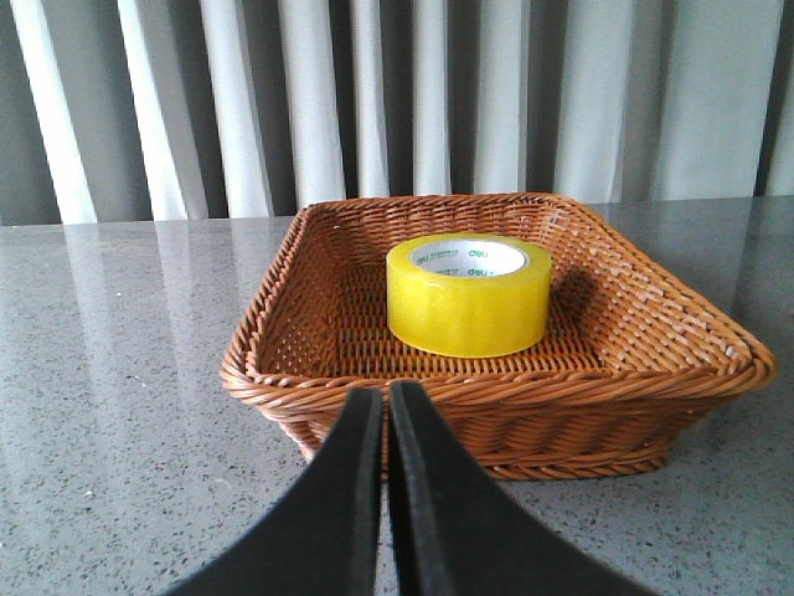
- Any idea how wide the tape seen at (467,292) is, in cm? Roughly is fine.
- About 11 cm
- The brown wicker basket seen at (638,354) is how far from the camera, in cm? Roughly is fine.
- About 35 cm
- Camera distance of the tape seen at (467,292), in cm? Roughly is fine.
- About 37 cm
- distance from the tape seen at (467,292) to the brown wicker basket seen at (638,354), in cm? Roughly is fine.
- About 10 cm
